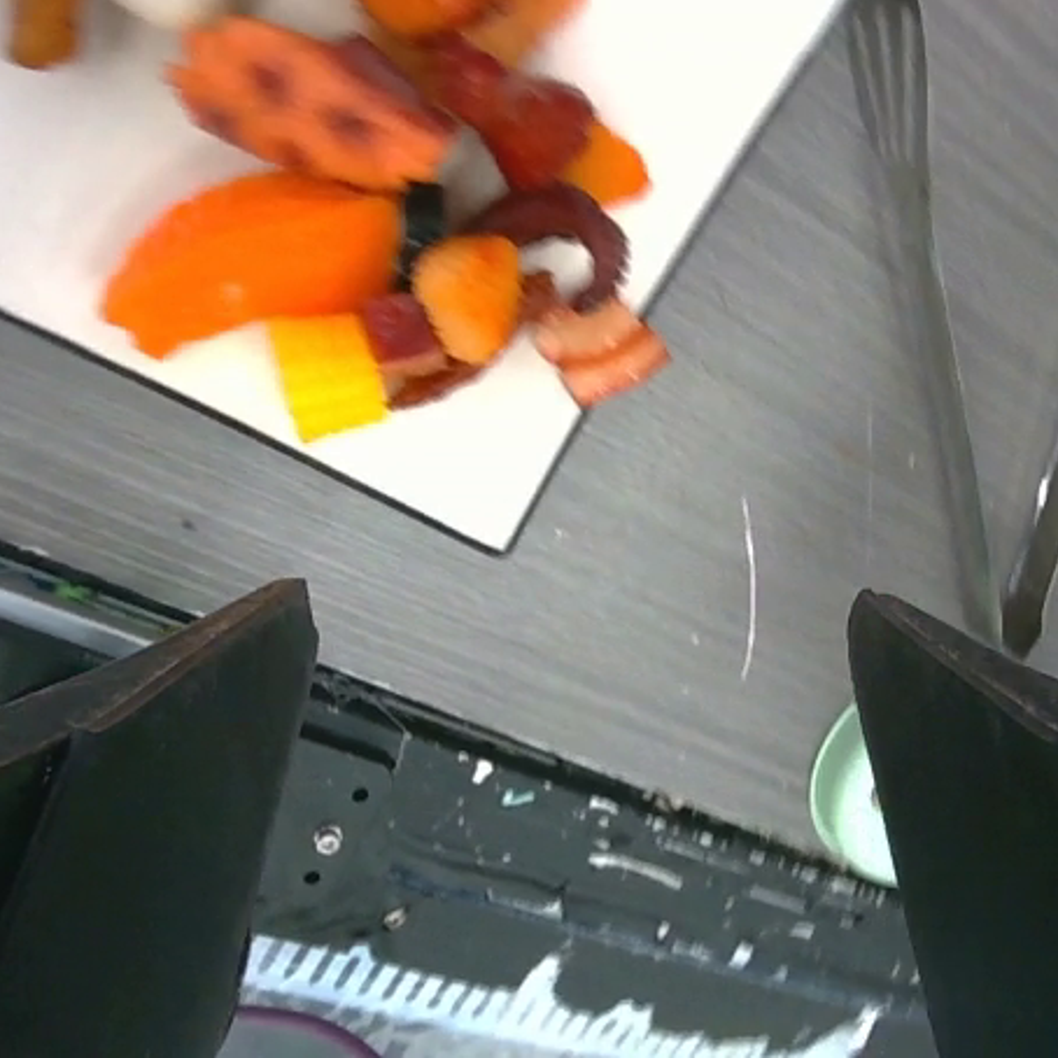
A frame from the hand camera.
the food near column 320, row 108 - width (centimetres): 3.3
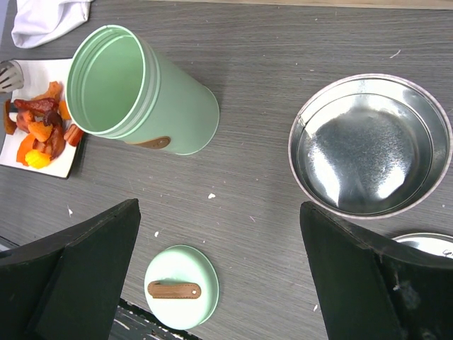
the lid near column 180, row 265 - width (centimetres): 10.4
